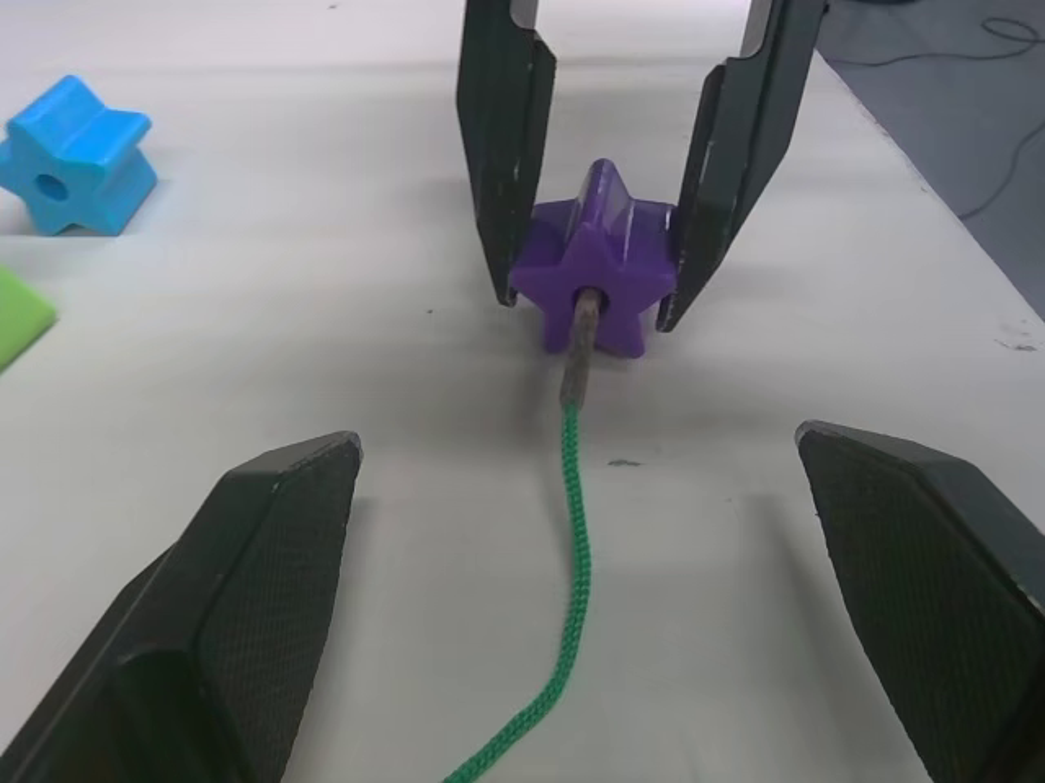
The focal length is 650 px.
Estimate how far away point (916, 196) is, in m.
0.18
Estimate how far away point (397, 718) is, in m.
0.09
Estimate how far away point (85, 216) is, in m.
0.17
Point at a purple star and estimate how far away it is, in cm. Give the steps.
Location: (596, 260)
Edge pixels: (526, 237), (672, 290)
Size in the image = sqrt((672 - 526)**2 + (290 - 237)**2) = 155 px
Actual size ~ 3.0 cm
Depth = focal length * actual size / size in the image = 650 * 3.0 / 155 = 12.6 cm
